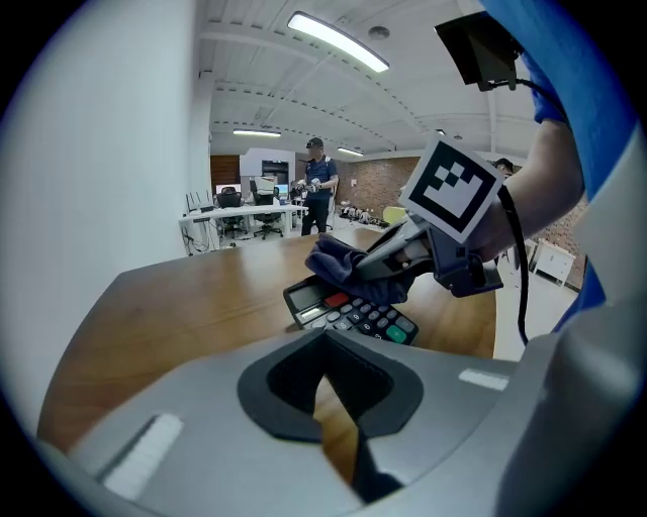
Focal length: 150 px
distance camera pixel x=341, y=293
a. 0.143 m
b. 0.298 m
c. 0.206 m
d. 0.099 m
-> c. 0.206 m
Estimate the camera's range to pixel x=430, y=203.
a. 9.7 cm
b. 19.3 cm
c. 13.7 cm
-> a. 9.7 cm
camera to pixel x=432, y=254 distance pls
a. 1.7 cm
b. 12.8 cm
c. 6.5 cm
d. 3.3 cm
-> b. 12.8 cm
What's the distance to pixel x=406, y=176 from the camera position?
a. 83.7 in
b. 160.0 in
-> b. 160.0 in
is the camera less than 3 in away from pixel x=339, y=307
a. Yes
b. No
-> b. No
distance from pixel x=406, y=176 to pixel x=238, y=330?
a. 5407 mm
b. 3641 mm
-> a. 5407 mm
